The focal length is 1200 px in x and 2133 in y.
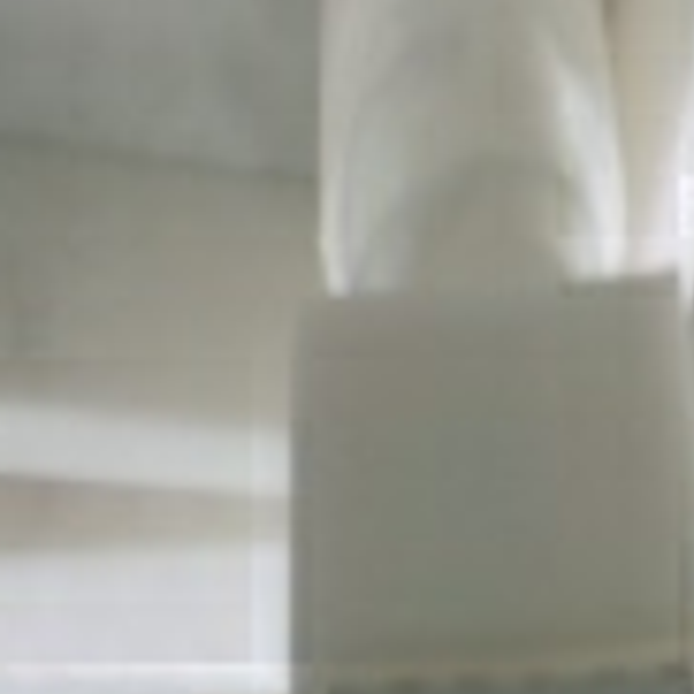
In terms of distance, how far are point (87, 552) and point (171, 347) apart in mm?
18

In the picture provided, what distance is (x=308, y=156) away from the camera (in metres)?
0.154

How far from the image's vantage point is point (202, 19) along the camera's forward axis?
0.146 meters

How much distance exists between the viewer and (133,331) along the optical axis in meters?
0.145

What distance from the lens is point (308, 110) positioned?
0.498 ft

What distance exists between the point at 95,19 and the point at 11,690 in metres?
0.050

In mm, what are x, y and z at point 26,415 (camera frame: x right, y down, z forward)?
(-36, 5, 141)

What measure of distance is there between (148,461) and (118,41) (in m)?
0.029

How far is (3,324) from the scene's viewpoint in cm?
14.6

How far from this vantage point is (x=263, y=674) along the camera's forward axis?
6.22 inches

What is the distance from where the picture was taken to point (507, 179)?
0.318ft

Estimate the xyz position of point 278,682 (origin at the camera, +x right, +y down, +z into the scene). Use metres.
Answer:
(-0.009, 0.025, 0.160)

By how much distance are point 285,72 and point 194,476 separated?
0.030m

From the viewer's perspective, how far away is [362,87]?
4.22 inches

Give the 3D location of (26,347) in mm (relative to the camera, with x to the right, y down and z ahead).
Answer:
(-37, 0, 144)

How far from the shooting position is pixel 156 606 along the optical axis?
152mm

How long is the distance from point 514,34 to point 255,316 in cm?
5.2
